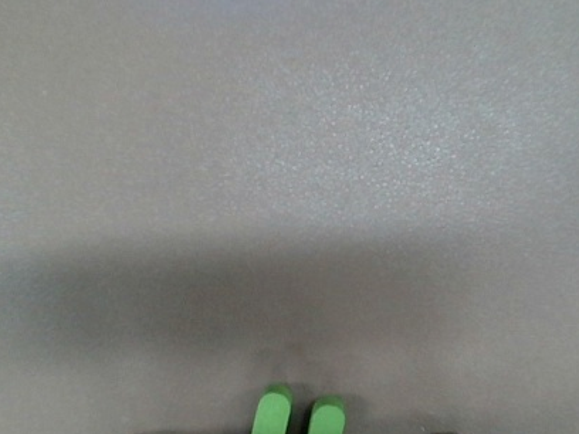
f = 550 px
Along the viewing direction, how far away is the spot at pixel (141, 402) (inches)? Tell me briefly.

The spot at pixel (141, 402) appears at a camera distance of 6.0 inches.

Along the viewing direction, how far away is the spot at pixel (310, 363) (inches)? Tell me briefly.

The spot at pixel (310, 363) appears at a camera distance of 5.9 inches.

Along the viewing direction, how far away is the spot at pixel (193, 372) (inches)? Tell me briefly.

The spot at pixel (193, 372) appears at a camera distance of 6.0 inches.

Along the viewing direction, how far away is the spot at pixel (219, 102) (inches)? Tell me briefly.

The spot at pixel (219, 102) appears at a camera distance of 6.0 inches.

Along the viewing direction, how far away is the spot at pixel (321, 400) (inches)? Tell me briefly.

The spot at pixel (321, 400) appears at a camera distance of 5.7 inches.

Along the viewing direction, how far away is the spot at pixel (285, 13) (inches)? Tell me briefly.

The spot at pixel (285, 13) appears at a camera distance of 5.9 inches.

